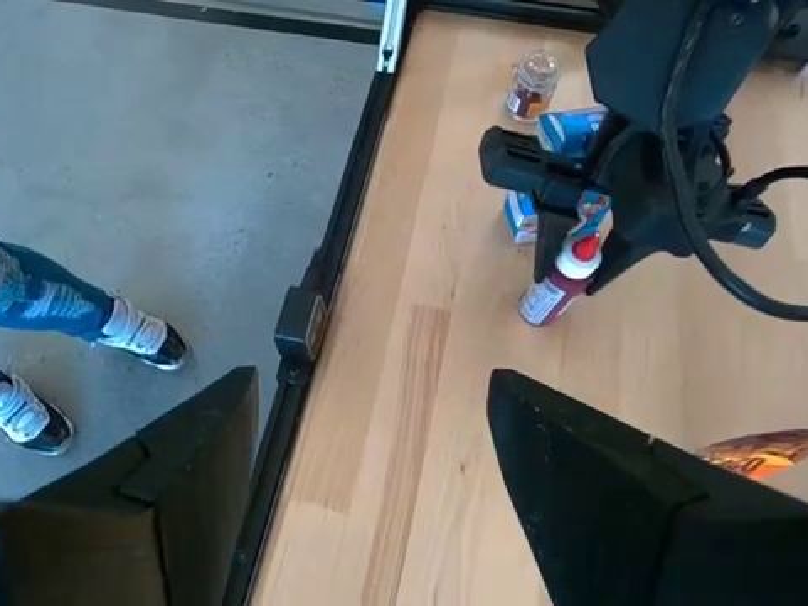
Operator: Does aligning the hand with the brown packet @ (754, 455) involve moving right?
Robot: Yep.
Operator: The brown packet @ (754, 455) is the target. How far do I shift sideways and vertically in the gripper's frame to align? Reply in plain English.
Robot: To center the brown packet @ (754, 455) on the tool axis, the gripper moves 9.4 inches right and 5.6 inches down.
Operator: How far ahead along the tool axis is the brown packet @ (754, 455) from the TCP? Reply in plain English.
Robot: The forward offset of the brown packet @ (754, 455) from the gripper's fingertips along the tool axis is 6.7 inches.
